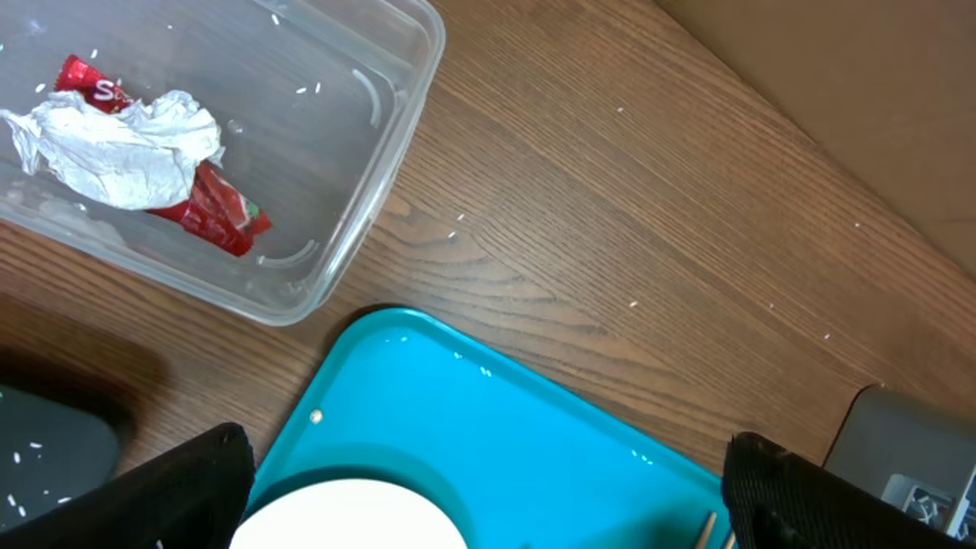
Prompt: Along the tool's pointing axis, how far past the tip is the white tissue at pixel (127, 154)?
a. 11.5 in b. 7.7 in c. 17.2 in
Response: b

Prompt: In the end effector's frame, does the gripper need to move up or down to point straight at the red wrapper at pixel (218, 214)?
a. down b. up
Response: a

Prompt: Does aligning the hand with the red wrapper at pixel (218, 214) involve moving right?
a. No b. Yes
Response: a

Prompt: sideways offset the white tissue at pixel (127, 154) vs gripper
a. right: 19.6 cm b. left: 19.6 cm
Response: b

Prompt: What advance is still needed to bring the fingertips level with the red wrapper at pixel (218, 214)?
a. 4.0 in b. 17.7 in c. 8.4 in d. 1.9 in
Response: c

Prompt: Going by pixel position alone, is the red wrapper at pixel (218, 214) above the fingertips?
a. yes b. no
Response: a

